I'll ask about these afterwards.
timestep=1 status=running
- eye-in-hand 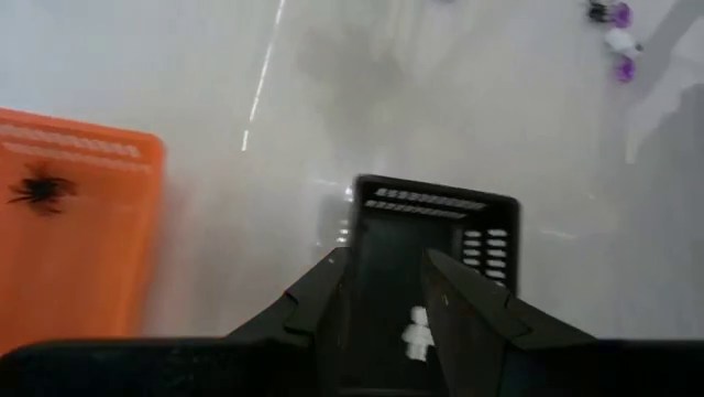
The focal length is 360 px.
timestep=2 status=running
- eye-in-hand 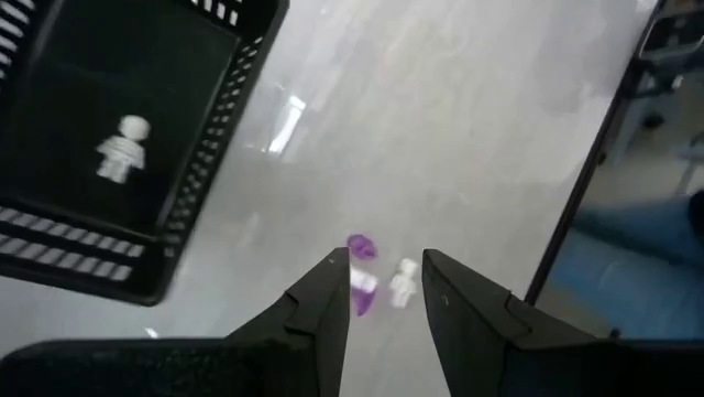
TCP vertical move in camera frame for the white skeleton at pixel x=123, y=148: up
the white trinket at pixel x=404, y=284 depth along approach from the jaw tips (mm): 133
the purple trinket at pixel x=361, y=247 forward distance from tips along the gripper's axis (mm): 129
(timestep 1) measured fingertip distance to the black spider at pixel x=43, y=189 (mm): 224
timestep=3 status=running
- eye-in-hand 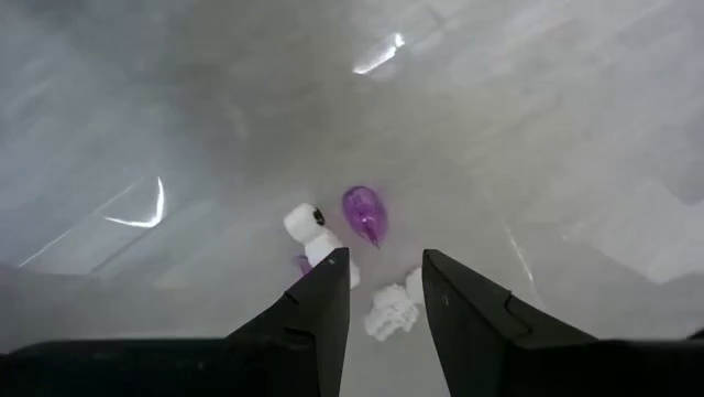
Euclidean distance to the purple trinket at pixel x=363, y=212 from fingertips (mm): 32
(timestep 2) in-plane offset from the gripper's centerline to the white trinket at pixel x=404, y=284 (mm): right by 26; down by 93
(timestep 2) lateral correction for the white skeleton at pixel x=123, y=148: left
